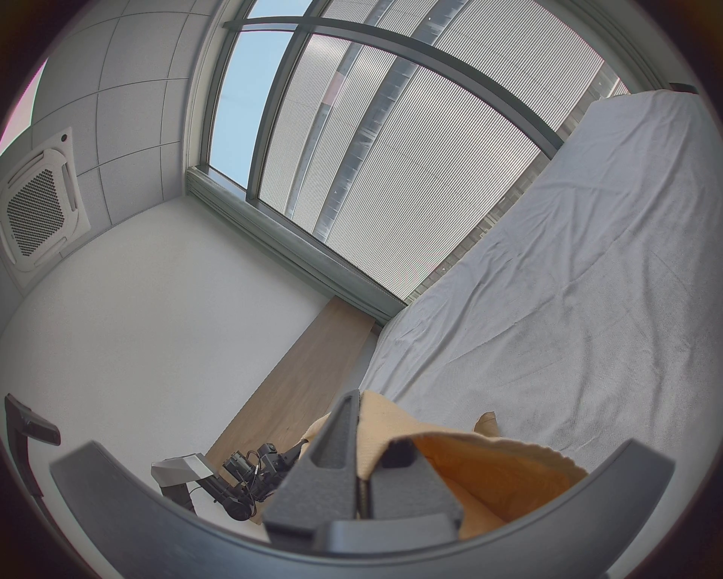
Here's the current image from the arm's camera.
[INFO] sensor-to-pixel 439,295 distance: 98.0 cm
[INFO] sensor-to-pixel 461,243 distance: 110.9 cm
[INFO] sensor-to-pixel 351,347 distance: 133.1 cm
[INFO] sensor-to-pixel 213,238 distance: 145.2 cm
